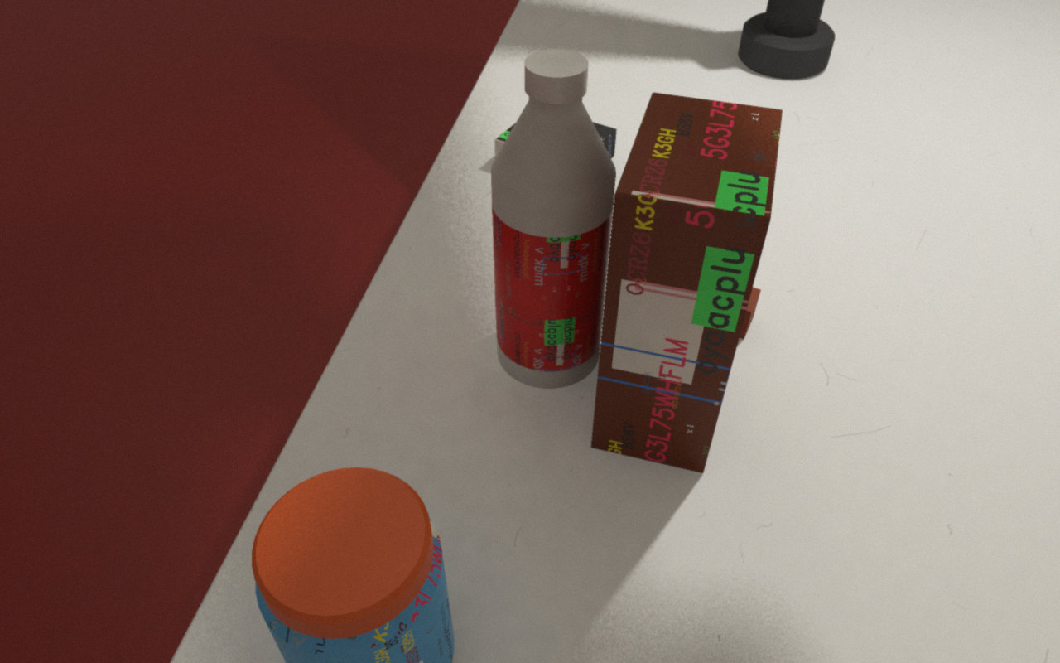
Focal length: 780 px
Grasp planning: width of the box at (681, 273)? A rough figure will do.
6 cm.
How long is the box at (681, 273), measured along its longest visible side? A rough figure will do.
19 cm.
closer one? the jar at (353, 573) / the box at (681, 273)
The jar.
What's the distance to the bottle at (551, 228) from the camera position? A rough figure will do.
39 cm.
